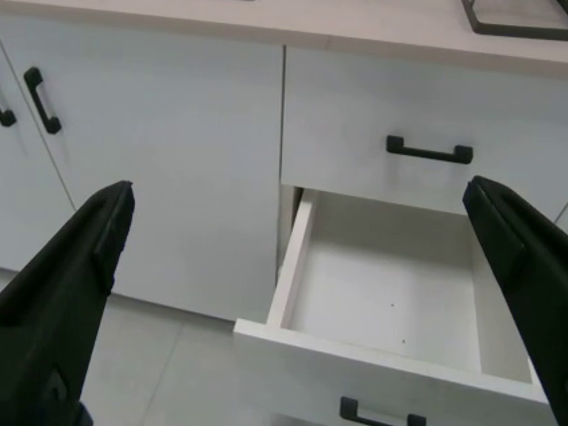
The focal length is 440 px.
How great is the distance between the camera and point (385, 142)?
54.6cm

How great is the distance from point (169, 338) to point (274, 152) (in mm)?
611

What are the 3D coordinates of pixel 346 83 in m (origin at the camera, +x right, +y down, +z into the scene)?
(0.072, -0.150, 0.503)

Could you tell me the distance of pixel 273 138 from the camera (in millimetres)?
578

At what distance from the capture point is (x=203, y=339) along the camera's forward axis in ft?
3.279

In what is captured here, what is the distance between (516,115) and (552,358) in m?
0.466

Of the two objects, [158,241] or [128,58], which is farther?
[158,241]

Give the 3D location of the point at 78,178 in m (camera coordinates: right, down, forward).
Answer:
(-0.346, -0.059, 0.715)

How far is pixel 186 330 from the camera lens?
1013mm

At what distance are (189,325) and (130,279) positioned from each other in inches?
7.94

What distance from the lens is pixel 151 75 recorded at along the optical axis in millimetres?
546

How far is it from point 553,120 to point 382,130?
185 millimetres

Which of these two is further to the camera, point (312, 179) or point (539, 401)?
point (312, 179)

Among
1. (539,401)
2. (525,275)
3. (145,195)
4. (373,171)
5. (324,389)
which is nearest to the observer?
(525,275)

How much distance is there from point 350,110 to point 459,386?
0.324 meters

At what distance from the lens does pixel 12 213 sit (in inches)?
32.63

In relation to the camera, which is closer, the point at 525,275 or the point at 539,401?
the point at 525,275

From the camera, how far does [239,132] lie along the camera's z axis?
58.2 centimetres

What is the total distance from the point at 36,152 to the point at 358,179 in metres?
0.519

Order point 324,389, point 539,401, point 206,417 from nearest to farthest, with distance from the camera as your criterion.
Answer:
1. point 539,401
2. point 324,389
3. point 206,417

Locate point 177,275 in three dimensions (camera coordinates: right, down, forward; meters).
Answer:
(-0.215, 0.125, 0.857)

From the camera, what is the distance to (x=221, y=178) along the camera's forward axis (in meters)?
0.647

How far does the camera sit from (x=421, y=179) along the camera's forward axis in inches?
22.65
